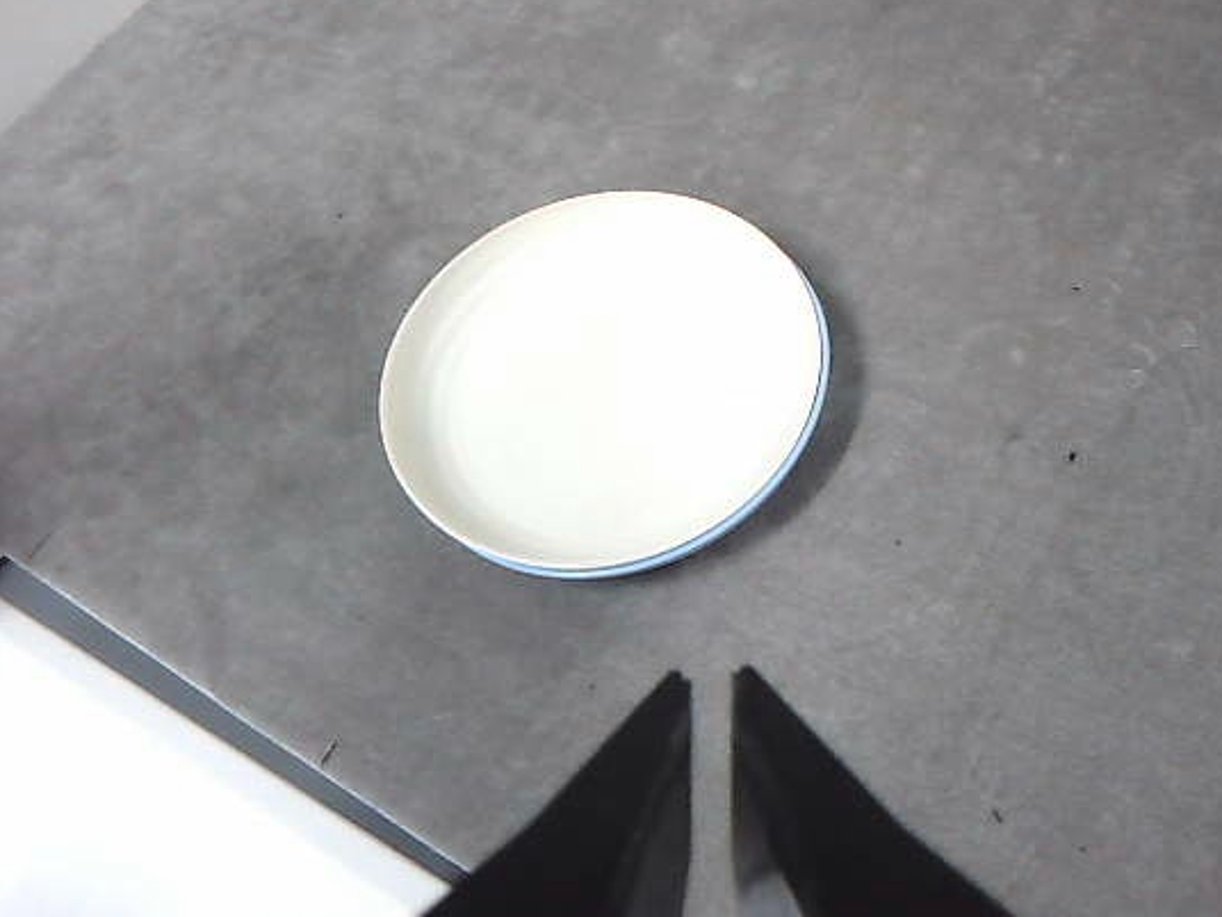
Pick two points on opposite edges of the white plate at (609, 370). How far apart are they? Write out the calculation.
Physical size ≈ 19.9 cm
Opposite edges: (420, 507), (790, 260)
Apparent size = √((790 − 420)² + (507 − 260)²) = 445 px
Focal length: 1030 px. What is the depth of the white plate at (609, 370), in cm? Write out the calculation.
Distance from the camera = focal length × physical size / apparent size = 1030 × 19.9 / 445 = 46.1 cm
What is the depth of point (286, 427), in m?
0.529
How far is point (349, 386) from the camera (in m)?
0.534
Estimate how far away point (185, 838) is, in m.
0.423
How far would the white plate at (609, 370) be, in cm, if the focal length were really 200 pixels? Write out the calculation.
Distance from the camera = focal length × physical size / apparent size = 200 × 19.9 / 445 = 8.9 cm
